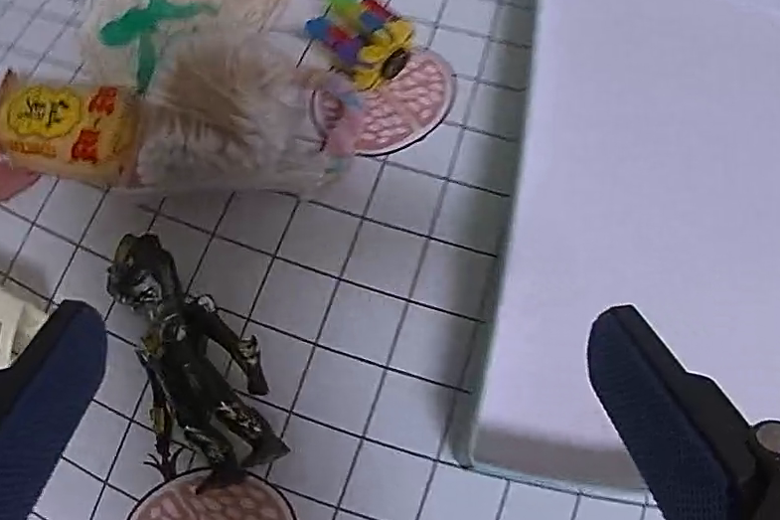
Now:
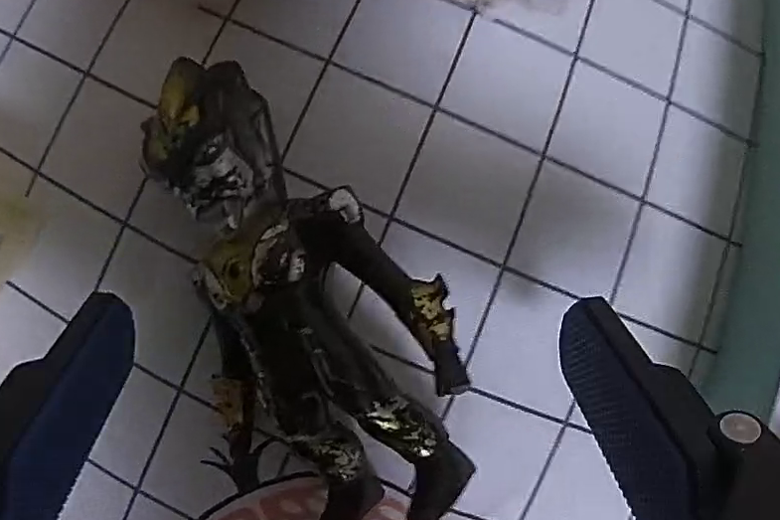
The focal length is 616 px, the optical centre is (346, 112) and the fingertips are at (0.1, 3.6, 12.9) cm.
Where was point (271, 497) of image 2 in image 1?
[184, 483]
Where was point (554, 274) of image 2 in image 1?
[349, 347]
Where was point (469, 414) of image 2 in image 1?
[298, 429]
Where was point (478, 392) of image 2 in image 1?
[303, 417]
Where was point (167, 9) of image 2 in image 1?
[122, 207]
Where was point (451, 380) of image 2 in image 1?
[257, 386]
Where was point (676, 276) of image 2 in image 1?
[434, 345]
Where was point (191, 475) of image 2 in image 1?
[137, 472]
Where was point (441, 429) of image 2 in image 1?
[264, 421]
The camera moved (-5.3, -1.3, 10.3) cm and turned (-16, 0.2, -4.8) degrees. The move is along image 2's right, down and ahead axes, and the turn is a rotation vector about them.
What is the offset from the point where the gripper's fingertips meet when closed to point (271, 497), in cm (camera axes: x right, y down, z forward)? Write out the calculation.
Match in image 1: (184, 483)
Lens distortion: too large to triangulate
Estimated depth ≈ 11.7 cm
Right of the camera ≈ -1.7 cm
Down from the camera ≈ 8.6 cm
Offset = (right, down, depth) − fingertips = (-1.7, 8.6, 11.7) − (0.1, 3.6, 12.9) = (-1.8, 5.0, -1.2) cm
Between the fingers? no
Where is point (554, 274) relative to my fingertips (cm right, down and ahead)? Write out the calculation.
Match in image 1: (349, 347)
Lens distortion: too large to triangulate
Estimated depth ≈ 13.2 cm
Right of the camera ≈ 4.8 cm
Down from the camera ≈ 3.7 cm
Offset = (right, down, depth) − fingertips = (4.8, 3.7, 13.2) − (0.1, 3.6, 12.9) = (4.7, 0.1, 0.3) cm
Between the fingers? maybe
